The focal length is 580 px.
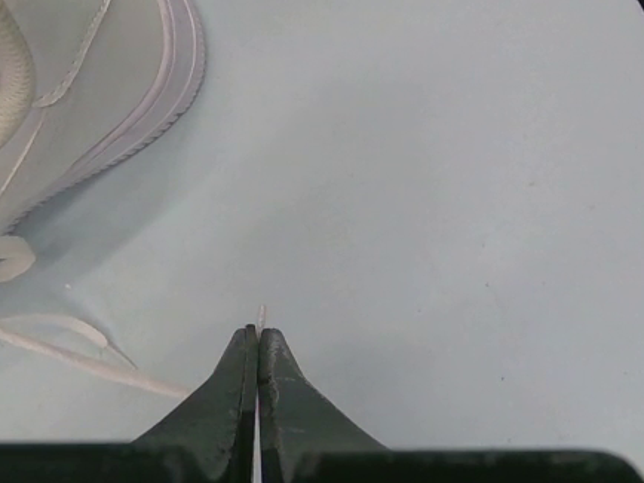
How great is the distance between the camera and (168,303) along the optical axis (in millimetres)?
256

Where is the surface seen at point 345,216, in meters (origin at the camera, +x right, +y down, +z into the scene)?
(0.009, -0.010, 0.238)

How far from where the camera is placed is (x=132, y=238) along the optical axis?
25.3 cm

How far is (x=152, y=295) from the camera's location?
256 millimetres

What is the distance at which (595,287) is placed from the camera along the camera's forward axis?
23.1 centimetres

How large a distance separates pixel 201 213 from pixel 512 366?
0.472 feet

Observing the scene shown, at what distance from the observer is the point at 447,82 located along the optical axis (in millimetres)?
224

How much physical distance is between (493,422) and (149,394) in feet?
0.510

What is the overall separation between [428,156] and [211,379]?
14.9 cm

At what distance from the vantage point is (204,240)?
0.814 ft

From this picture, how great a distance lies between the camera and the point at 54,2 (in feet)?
0.450

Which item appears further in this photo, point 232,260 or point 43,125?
point 232,260

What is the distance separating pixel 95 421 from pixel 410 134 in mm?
200

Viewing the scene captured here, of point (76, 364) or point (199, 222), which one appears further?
point (76, 364)

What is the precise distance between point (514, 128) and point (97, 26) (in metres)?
0.150

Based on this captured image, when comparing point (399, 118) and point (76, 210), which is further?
point (76, 210)

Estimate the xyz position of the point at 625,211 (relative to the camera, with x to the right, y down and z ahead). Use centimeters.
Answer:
(11.1, -1.0, 22.5)

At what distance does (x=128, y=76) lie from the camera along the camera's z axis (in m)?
0.181

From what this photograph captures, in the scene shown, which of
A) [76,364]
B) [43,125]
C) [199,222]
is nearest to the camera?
[43,125]

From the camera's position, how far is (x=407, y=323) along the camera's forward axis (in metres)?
0.243

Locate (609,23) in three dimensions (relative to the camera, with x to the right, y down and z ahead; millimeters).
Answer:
(99, -75, 214)

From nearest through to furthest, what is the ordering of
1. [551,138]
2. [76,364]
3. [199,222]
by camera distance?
[551,138] → [199,222] → [76,364]

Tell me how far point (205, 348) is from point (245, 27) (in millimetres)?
137
